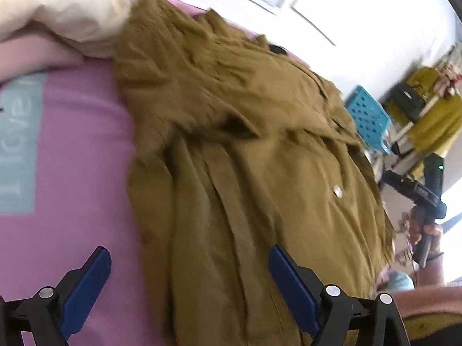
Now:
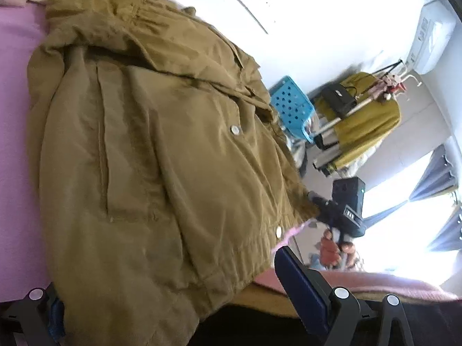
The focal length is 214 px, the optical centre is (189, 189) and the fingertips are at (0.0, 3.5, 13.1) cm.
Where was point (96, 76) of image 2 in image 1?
[209, 178]
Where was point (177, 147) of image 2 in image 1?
[296, 244]
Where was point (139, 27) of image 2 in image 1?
[224, 77]
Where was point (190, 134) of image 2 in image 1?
[304, 221]
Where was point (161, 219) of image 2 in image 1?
[286, 327]
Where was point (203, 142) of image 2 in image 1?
[316, 226]
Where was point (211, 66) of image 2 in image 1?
[305, 115]
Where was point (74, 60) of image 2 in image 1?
[182, 167]
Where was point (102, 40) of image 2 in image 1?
[203, 125]
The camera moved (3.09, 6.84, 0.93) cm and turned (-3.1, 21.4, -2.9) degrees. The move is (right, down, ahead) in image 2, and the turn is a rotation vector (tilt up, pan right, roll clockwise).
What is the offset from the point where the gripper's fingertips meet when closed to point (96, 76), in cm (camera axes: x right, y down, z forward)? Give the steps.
In image 1: (209, 178)
Lens distortion: too large to triangulate
Depth: about 14.2 cm
Right of the camera: about -7.4 cm
Down from the camera: about -9.1 cm
Offset = (right, down, depth) - fingertips = (-7.4, -9.1, 14.2) - (0.0, 3.5, 13.1) = (-7.4, -12.6, 1.1) cm
Would closing now pinch that exact spot? no
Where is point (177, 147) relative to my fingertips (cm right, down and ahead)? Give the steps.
In image 1: (296, 244)
Lens distortion: large, but it mostly cancels out here
Corrected for the turn = (296, 244) rotated by (3.1, -21.4, 2.9) degrees = (205, 230)
Shift in y = 230 - 147 = 83 px
Pixels from centre = 230 - 189 = 41 px
Depth = (focal length * move down - pixels from centre * move ahead) / shift = (214 * 6.84 - 41 * 0.93) / 83 = (1463.76 - 38.13) / 83 = 1425.63 / 83 = 17.2 cm
Right of the camera = (x - centre x) * depth / focal length = (177 - 189) * 17.2 / 214 = -1.0 cm
Down from the camera = (y - centre y) * depth / focal length = (147 - 189) * 17.2 / 214 = -3.4 cm
Offset = (right, down, depth) - fingertips = (-1.0, -3.4, 17.2) - (0.0, 3.5, 13.1) = (-1.0, -6.9, 4.1) cm
Would closing now pinch that exact spot? no
